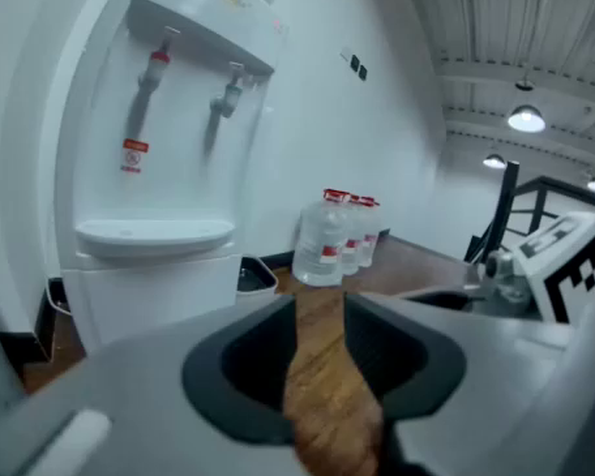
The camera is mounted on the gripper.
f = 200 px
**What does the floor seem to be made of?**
Brown wood or wood-look planks

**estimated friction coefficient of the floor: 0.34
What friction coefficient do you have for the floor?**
The floor's estimated friction coefficient is 0.34.

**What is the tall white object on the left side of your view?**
A water dispenser

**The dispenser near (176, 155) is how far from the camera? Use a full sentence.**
Relative to the camera, the dispenser near (176, 155) sits at a depth of 0.25 meters.

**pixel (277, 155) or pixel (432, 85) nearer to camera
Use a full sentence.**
Comparing pixel (277, 155) and pixel (432, 85), the smaller distance from the camera belongs to pixel (277, 155).

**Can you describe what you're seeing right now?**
Past my black gripper fingers, I see a white water dispenser on the left, large clear bottles with red caps on a brown floor, and a white room with hanging lamps.

